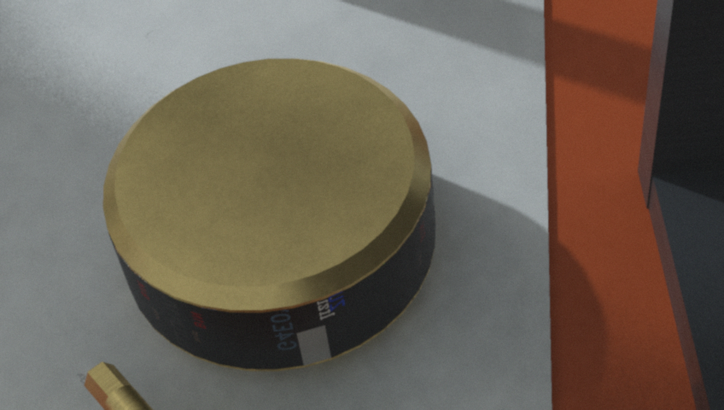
Q1. Which of the surface at x=326, y=59 and the surface at x=429, y=328 is the camera farther from?
A1. surface at x=326, y=59

Q2. Give me the depth of the can @ x=273, y=213. Give it in cm. Just the number.
A2. 32

Q3. Check whether the distance from the camera to the surface at x=141, y=155 exceeds 20 centimetres. (Y/N)
A3. Y.

Q4. Is the surface at x=720, y=260 more than 10 centimetres from where the picture was taken? (Y/N)
A4. Y.

Q5. Depth to the surface at x=301, y=289, please. Give it in cm. Just the number.
A5. 31

Q6. Estimate depth: the surface at x=199, y=217. Give it in cm. Just the number.
A6. 32

Q7. How far from the camera would you say the surface at x=687, y=124 is? Give it in cm. Just the number.
A7. 33

